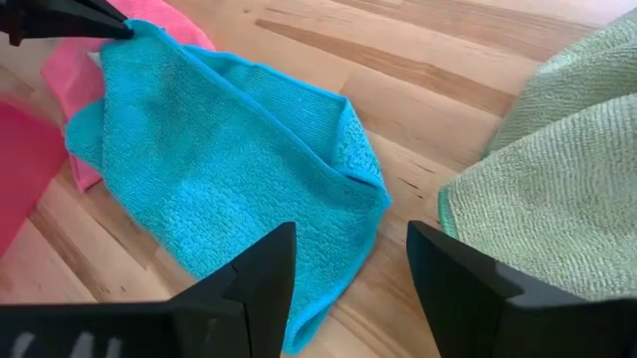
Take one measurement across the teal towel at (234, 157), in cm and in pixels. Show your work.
Physical size ~ 16.2 cm
Edge pixels: (164, 243), (299, 81)
Apparent size = sqrt((299 - 164)**2 + (243 - 81)**2) = 211 px
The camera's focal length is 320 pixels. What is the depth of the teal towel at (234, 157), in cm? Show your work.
Distance = focal length * physical size / apparent size = 320 * 16.2 / 211 = 24.6 cm
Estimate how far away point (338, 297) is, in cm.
20.3
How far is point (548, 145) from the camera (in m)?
0.141
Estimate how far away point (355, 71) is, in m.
0.245
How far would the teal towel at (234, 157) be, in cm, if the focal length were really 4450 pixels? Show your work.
Distance = focal length * physical size / apparent size = 4450 * 16.2 / 211 = 341.7 cm
